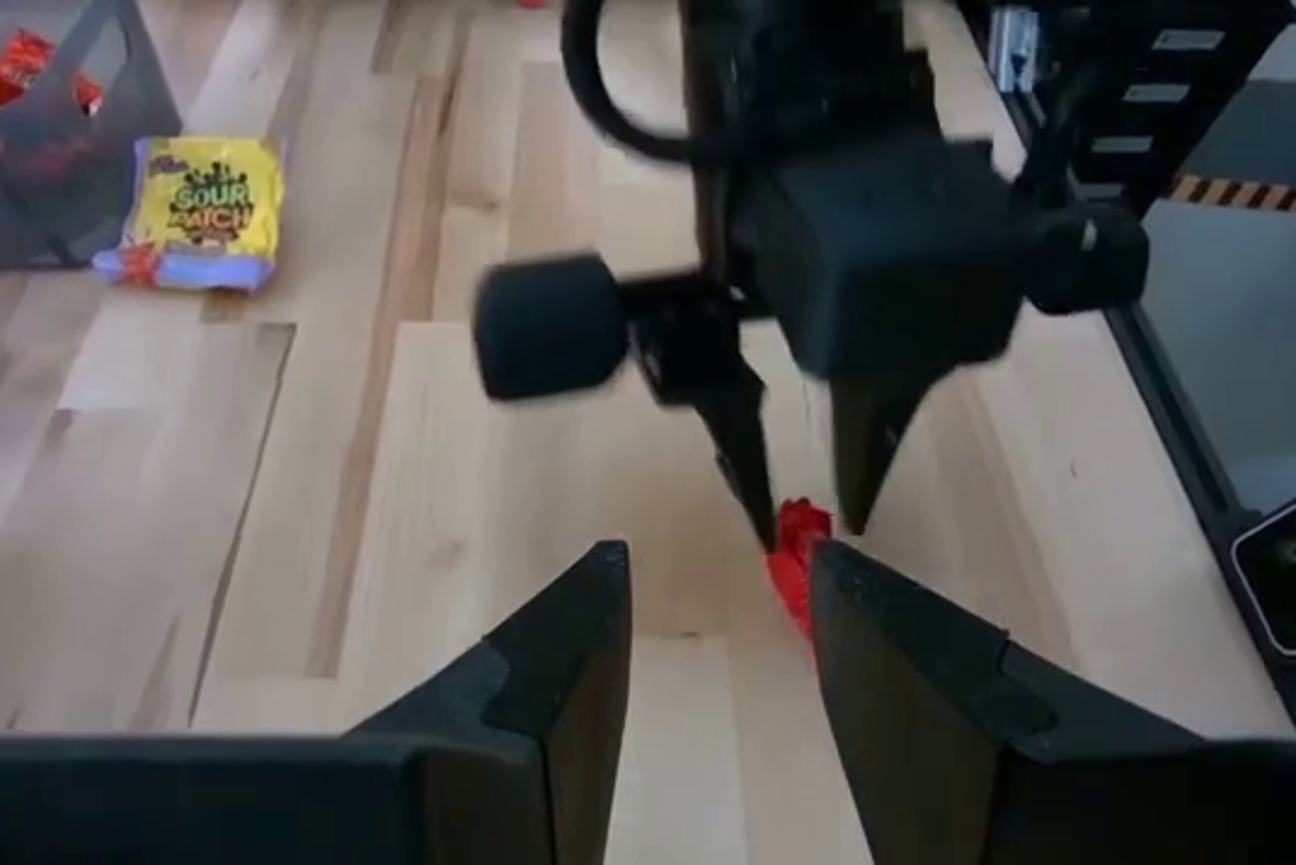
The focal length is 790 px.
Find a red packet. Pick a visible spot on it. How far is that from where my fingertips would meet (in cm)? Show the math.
Where the fingertips would meet: at (724, 573), depth: about 11.0 cm
Red packet: at (803, 517), depth: about 27.1 cm
Forward = object depth - fingertip depth = 27.1 - 11.0 = 16.1 cm
Right of the fingertips: about 4.2 cm
Down from the fingertips: about 0.9 cm
Straight-line distance = sqrt(forward^2 + right^2 + down^2) = sqrt(16.1^2 + 4.2^2 + 0.9^2) = 16.7 cm
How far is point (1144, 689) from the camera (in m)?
0.264
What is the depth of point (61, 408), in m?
0.309
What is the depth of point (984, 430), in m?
0.320
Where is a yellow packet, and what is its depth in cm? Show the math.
Location: (199, 233)
Edge pixels: (133, 210), (279, 216)
Apparent size = sqrt((279 - 133)^2 + (216 - 210)^2) = 146 px
Physical size: about 6.9 cm
Distance from the camera = focal length * physical size / apparent size = 790 * 6.9 / 146 = 37.3 cm
